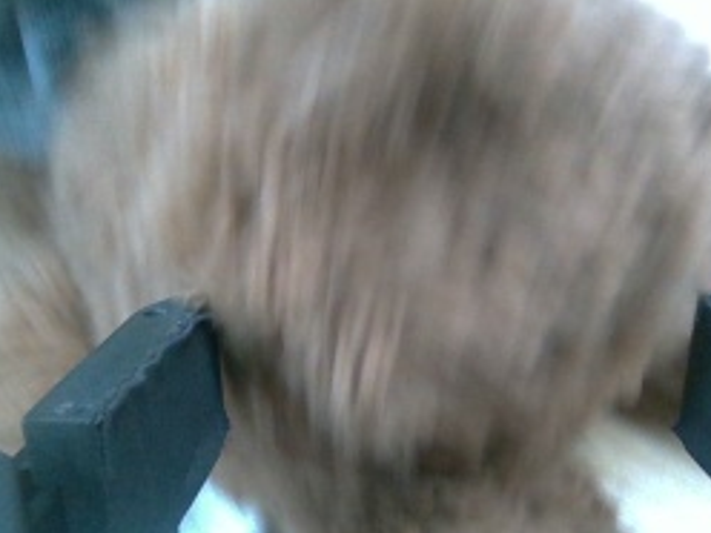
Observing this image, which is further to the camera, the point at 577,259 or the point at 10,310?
the point at 10,310

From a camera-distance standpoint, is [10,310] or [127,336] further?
[10,310]

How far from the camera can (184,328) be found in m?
0.092

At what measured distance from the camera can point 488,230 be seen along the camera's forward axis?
0.092 meters

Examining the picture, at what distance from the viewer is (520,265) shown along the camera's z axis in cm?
9.2

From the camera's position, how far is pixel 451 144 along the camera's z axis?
0.091 m

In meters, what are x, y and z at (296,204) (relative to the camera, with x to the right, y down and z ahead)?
(-0.009, -0.009, 0.095)

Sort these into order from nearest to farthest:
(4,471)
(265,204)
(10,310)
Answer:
(4,471)
(265,204)
(10,310)

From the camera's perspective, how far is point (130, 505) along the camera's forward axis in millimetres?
77

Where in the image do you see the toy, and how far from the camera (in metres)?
[408,233], 0.092 metres

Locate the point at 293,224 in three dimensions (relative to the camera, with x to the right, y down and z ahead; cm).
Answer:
(-0.9, -0.6, 9.5)

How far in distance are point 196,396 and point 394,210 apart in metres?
0.040

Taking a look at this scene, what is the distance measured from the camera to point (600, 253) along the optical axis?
0.302 feet

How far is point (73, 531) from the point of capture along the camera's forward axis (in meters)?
0.073

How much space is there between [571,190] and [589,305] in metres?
0.018

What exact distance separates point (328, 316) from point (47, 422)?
0.130 ft

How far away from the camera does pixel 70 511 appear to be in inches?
2.86
